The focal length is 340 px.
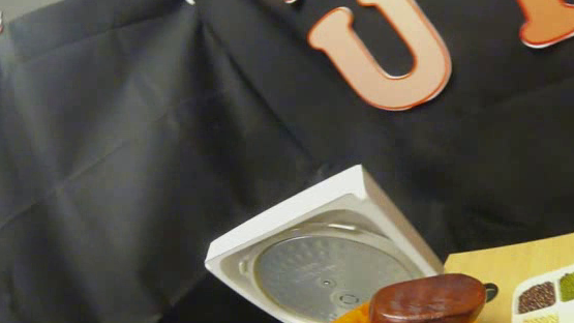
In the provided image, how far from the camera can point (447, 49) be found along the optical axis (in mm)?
508

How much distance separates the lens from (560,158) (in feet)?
1.473

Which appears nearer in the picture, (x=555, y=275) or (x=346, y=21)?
(x=555, y=275)

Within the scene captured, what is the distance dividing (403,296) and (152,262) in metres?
0.947

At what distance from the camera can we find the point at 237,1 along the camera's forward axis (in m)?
0.910

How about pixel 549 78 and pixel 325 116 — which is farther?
pixel 325 116

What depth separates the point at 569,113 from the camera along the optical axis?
1.285 ft

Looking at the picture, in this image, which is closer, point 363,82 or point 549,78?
point 549,78

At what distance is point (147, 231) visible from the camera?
910mm

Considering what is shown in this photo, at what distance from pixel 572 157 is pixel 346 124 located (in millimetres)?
551

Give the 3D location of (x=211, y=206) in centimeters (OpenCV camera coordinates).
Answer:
(-24.5, 15.7, 103.3)

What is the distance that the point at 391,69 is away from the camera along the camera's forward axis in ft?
2.091

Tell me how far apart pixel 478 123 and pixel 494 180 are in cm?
15.4

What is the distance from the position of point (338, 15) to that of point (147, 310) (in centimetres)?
97.6

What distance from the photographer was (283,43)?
0.856 metres

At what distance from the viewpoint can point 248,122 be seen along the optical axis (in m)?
1.179

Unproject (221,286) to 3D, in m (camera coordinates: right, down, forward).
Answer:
(-0.217, 0.408, 0.923)
